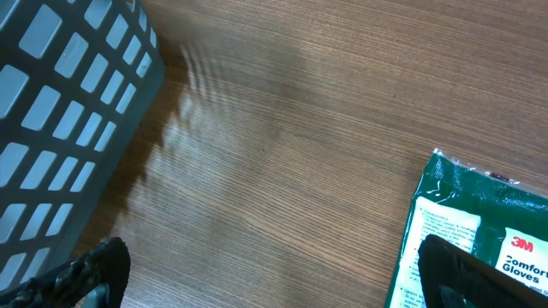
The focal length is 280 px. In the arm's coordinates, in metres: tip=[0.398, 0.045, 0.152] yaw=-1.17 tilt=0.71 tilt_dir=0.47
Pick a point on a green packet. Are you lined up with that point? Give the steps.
Green packet: at (474, 208)
Spot straight below the gripper: (285, 236)
Gap right in the picture ≈ 0.162 m
Gap up in the picture ≈ 0.024 m
Picture right, in the arm's axes = (cos(yaw), sin(yaw)) = (cos(-1.17), sin(-1.17)) = (0.390, -0.921)
Picture up, in the arm's axes = (-sin(yaw), cos(yaw)) = (0.921, 0.390)
Move = gap right × picture right + gap up × picture up = 0.162 × (0.390, -0.921) + 0.024 × (0.921, 0.390) = (0.085, -0.140) m
New position = tip + move = (0.398, 0.045) + (0.085, -0.140) = (0.483, -0.095) m
Distance to move = √(0.085² + (-0.140)²) = 0.164 m
Lined up (within 0.02 m)? 0.164 ≥ 0.02, so no
